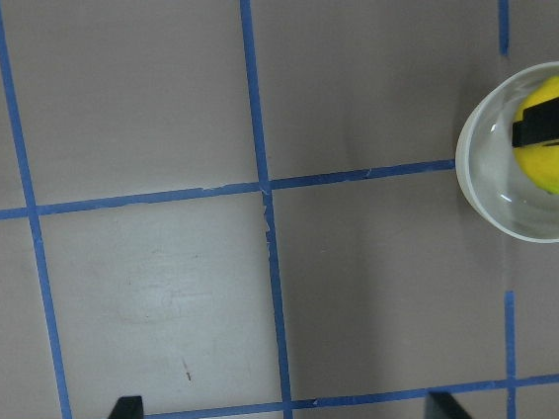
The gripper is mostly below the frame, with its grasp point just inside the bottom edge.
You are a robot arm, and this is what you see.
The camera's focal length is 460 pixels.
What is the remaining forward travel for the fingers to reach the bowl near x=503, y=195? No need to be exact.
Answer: Approx. 31 cm
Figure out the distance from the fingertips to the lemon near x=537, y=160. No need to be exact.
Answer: Approx. 35 cm
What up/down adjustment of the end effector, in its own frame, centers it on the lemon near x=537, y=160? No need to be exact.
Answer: 10 cm up
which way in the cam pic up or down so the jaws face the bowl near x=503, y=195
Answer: Up
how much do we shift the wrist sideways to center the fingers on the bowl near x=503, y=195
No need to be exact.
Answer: 24 cm to the right
